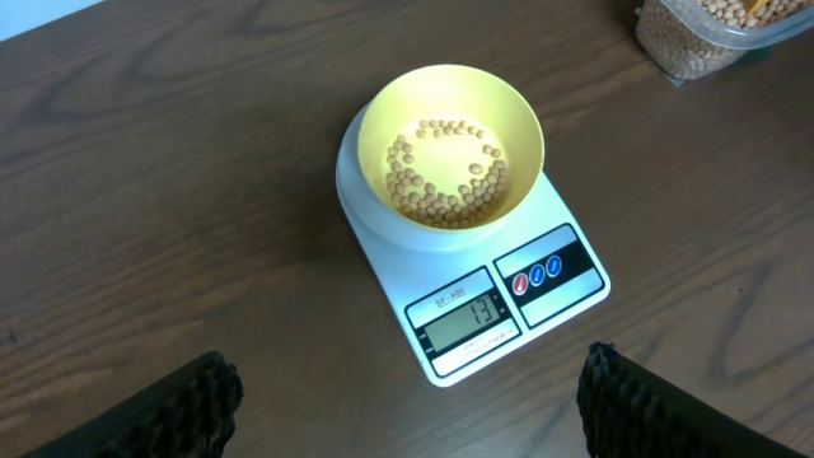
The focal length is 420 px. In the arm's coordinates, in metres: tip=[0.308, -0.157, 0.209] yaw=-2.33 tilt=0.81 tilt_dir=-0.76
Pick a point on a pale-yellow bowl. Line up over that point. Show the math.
Pale-yellow bowl: at (453, 93)
Going straight down, the gripper lands at: (408, 381)
Gap right in the image: about 0.030 m
Gap up in the image: about 0.194 m
Image right, in the arm's axes = (cos(yaw), sin(yaw)) = (cos(-2.33), sin(-2.33)) = (-0.688, -0.725)
Image up, in the arm's axes = (-sin(yaw), cos(yaw)) = (0.725, -0.688)
Move = gap right * image right + gap up * image up = 0.030 * (-0.688, -0.725) + 0.194 * (0.725, -0.688) = (0.120, -0.155) m
Target = tip + move = (0.308, -0.157) + (0.120, -0.155) = (0.428, -0.312) m
Distance to move = sqrt(0.120^2 + (-0.155)^2) = 0.196 m
Lined up before the move (within 0.02 m)? 0.196 >= 0.02, so no
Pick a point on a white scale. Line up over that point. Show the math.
White scale: at (485, 286)
Going straight down, the gripper lands at: (408, 381)
Gap right in the image: about 0.055 m
Gap up in the image: about 0.064 m
Image right, in the arm's axes = (cos(yaw), sin(yaw)) = (cos(-2.33), sin(-2.33)) = (-0.688, -0.725)
Image up, in the arm's axes = (-sin(yaw), cos(yaw)) = (0.725, -0.688)
Move = gap right * image right + gap up * image up = 0.055 * (-0.688, -0.725) + 0.064 * (0.725, -0.688) = (0.009, -0.084) m
Target = tip + move = (0.308, -0.157) + (0.009, -0.084) = (0.317, -0.241) m
Distance to move = sqrt(0.009^2 + (-0.084)^2) = 0.084 m
Lined up before the move (within 0.02 m)? 0.084 >= 0.02, so no
